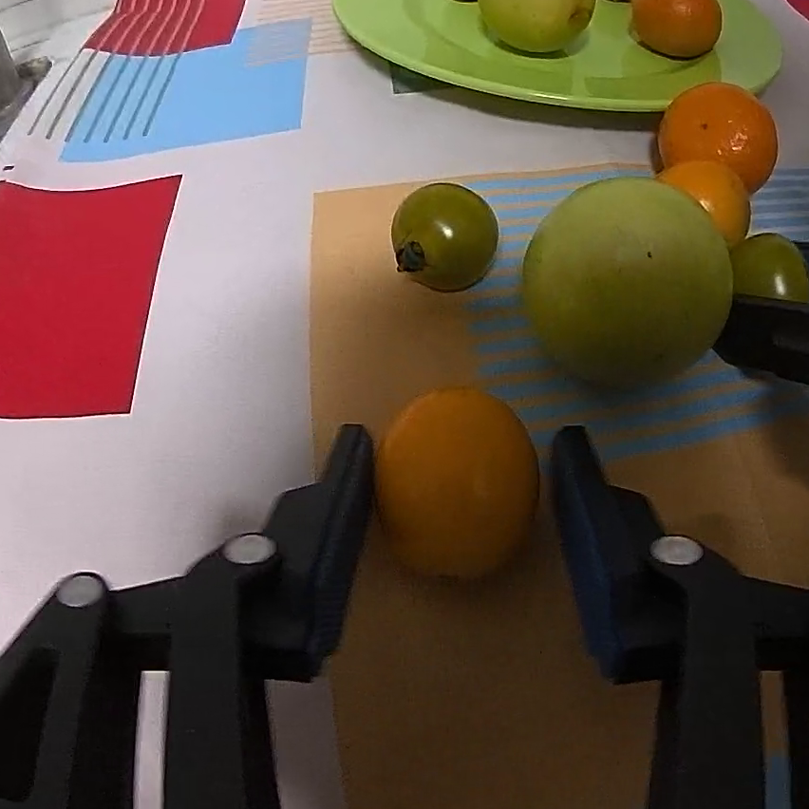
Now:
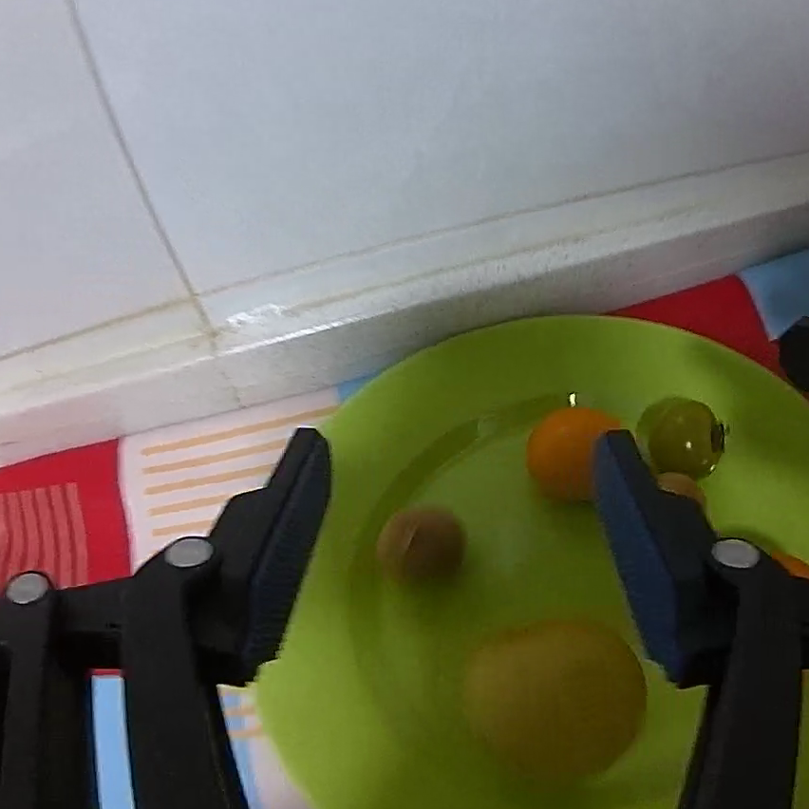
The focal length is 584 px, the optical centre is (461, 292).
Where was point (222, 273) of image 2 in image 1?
out of view
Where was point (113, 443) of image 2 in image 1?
out of view
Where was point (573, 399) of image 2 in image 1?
out of view
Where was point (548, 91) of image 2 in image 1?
out of view
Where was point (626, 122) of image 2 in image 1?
out of view
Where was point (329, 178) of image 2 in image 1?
out of view
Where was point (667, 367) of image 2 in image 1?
out of view
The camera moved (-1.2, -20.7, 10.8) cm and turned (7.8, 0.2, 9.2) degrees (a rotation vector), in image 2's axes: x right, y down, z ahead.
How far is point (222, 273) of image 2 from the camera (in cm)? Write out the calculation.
Match in image 1: out of view, so can't triangulate
Depth ≈ 20.8 cm
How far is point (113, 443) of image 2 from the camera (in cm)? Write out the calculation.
Match in image 1: out of view, so can't triangulate
Depth ≈ 21.9 cm
